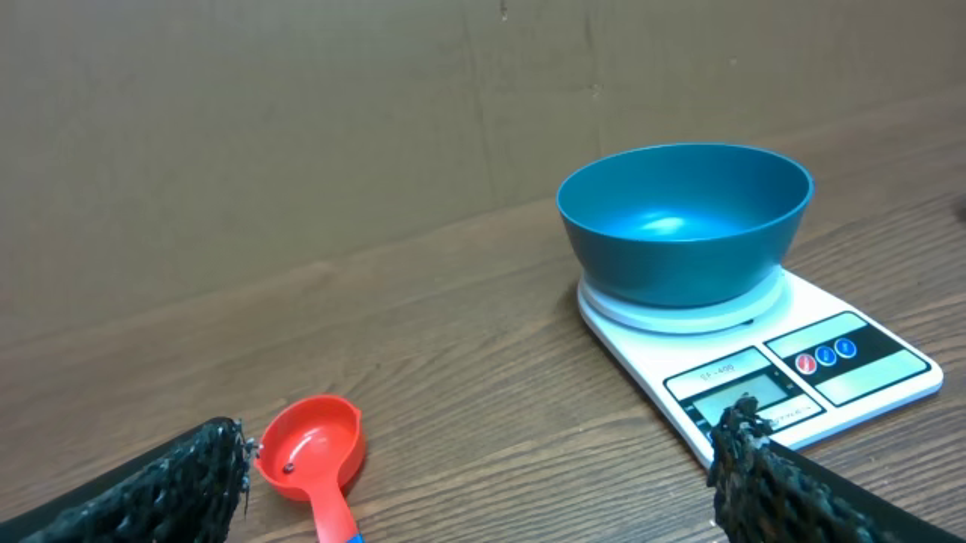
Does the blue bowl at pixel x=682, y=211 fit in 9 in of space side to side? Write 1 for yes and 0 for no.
1
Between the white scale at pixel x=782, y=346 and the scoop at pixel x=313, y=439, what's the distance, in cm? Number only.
30.7
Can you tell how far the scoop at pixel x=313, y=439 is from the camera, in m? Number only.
0.322
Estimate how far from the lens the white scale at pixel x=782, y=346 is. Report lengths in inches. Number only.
12.0
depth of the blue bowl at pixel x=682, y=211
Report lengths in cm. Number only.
41.5
